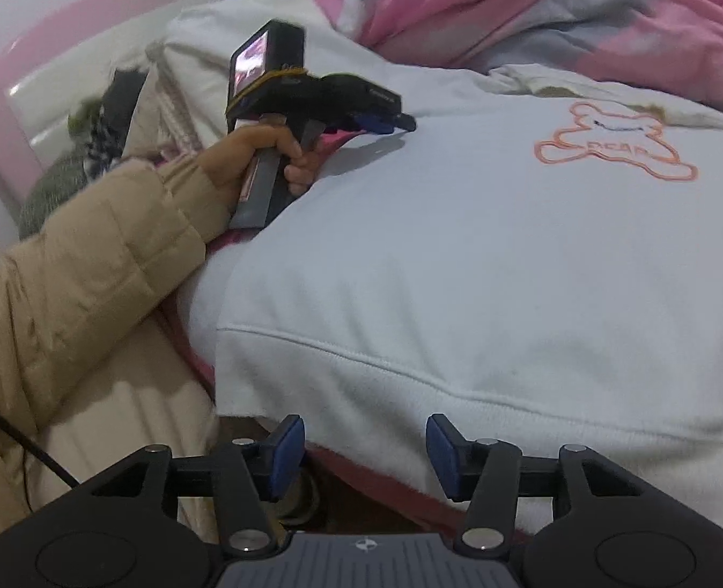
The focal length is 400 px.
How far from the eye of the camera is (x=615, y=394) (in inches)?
5.36

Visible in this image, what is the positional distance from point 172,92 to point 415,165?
0.407 meters

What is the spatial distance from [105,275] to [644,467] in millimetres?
344

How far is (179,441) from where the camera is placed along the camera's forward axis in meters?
0.303

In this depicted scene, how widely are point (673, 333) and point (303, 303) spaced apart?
0.200 m

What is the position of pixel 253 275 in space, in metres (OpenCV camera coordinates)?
(-0.075, -0.014, 0.273)

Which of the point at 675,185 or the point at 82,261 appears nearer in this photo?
the point at 675,185

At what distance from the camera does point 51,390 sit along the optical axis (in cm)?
24.1

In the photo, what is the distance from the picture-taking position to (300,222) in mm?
302

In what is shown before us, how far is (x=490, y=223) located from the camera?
0.760ft

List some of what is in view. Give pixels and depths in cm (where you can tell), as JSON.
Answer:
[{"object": "ribbed hem", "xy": [424, 384], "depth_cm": 17.7}, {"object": "black cable", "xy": [6, 427]}]

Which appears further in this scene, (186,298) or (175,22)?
(175,22)

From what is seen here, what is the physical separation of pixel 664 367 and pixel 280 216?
287 mm

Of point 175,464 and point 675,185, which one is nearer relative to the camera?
point 175,464

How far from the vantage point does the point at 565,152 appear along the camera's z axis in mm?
274

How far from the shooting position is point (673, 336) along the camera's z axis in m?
0.138

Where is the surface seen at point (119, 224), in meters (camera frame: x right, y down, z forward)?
(-0.183, -0.056, 0.261)

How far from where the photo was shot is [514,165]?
0.276m
